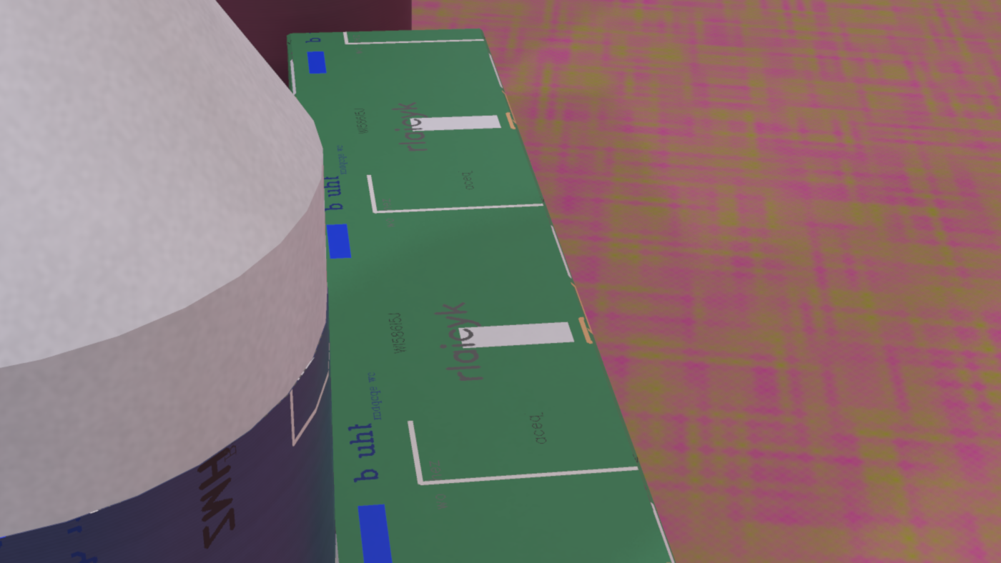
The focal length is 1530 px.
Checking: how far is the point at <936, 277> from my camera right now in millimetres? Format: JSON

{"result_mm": 321}

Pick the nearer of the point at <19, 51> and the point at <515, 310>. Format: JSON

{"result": "point at <19, 51>"}

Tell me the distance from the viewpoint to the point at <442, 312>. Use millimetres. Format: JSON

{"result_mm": 235}

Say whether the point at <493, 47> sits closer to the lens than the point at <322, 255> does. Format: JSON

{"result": false}

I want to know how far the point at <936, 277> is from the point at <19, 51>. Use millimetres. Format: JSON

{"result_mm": 248}

